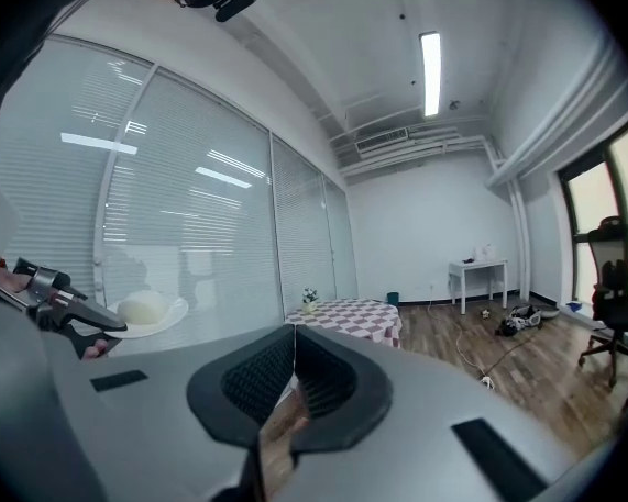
What's the camera's distance to the table seen at (x=343, y=314)? Answer in a sentence. The table seen at (x=343, y=314) has a depth from the camera of 1.2 meters.
the depth at the surface at (x=176, y=193)? Answer in a sentence. The distance from the camera to the surface at (x=176, y=193) is 0.7 meters.
I want the one farther from the camera, the surface at (x=421, y=129) or the surface at (x=307, y=285). Answer in a sentence. Comparing the surface at (x=307, y=285) and the surface at (x=421, y=129), the more distant object is the surface at (x=421, y=129).
Along the viewing direction, how far away is the surface at (x=183, y=201)? Answer in a sentence. The depth at the surface at (x=183, y=201) is 0.7 meters.
Figure out the depth difference between the surface at (x=417, y=298) and the closer surface at (x=274, y=202)
Answer in a sentence. How much farther the surface at (x=417, y=298) is than the surface at (x=274, y=202) from the camera: 1.6 meters.
How far is the surface at (x=183, y=201) to the table seen at (x=343, y=314)? Answer in a sentence. The distance separating the surface at (x=183, y=201) and the table seen at (x=343, y=314) is roughly 1.2 meters.
Camera-to-surface at (x=450, y=233) range? Answer in a sentence. Measured from the camera, the surface at (x=450, y=233) is 2.7 meters away.
